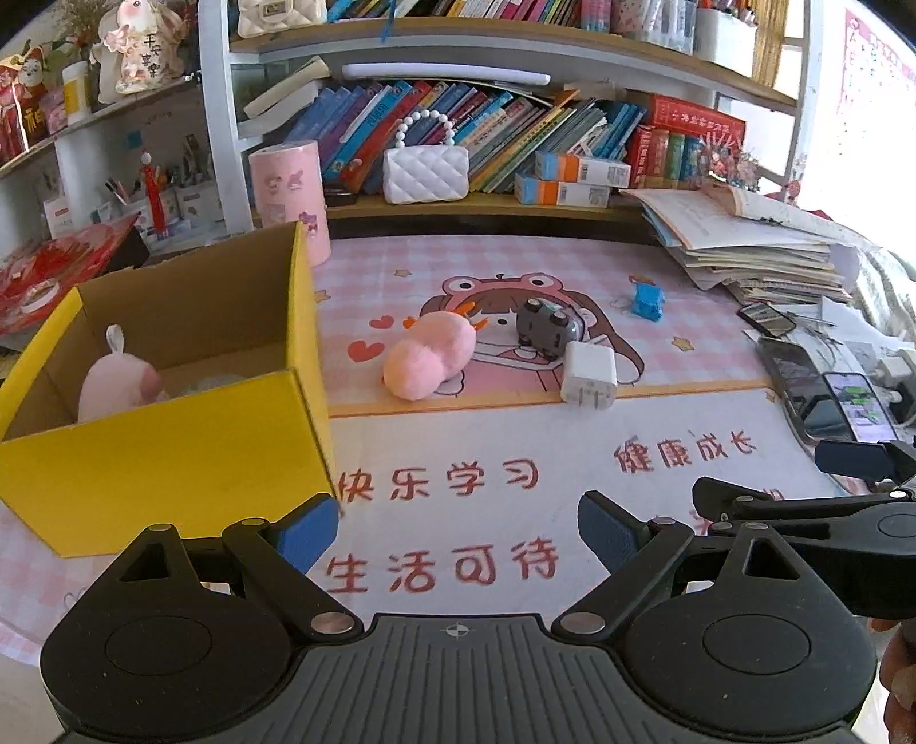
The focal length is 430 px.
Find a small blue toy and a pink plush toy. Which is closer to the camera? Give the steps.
Small blue toy: at (647, 301), depth ≈ 43.6 cm
Pink plush toy: at (430, 355), depth ≈ 31.7 cm
Compare the depths: 31.7 < 43.6
Answer: pink plush toy
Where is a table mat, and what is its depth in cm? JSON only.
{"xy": [458, 458], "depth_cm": 29.6}
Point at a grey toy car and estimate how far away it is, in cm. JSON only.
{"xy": [544, 329], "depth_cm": 37.3}
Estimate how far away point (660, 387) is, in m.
0.358
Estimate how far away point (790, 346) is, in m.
0.395
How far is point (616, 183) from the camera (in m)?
0.596
